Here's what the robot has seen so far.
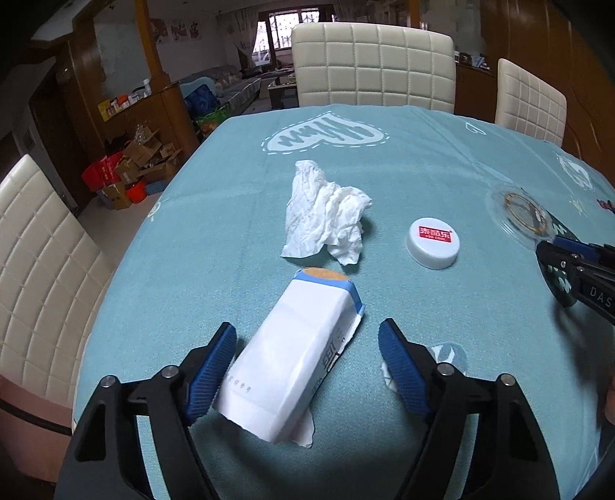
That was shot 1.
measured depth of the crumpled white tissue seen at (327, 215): 14.4 cm
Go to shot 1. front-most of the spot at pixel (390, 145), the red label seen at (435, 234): the red label seen at (435, 234)
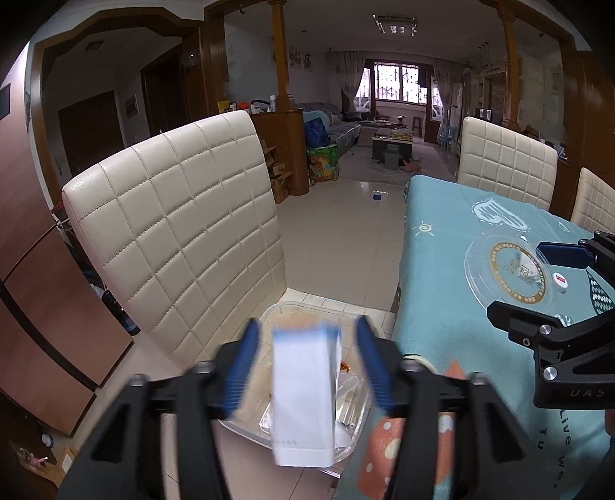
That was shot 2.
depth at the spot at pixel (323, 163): 243.6 cm
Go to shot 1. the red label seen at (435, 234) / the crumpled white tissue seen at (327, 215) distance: 7.6 cm
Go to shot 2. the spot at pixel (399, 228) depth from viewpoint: 174.7 cm
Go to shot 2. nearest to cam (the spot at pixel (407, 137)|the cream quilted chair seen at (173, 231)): the cream quilted chair seen at (173, 231)
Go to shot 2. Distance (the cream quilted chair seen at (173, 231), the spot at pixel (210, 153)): 15.2 cm
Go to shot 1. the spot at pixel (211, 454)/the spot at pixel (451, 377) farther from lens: the spot at pixel (211, 454)
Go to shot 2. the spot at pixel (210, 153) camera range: 35.8 cm
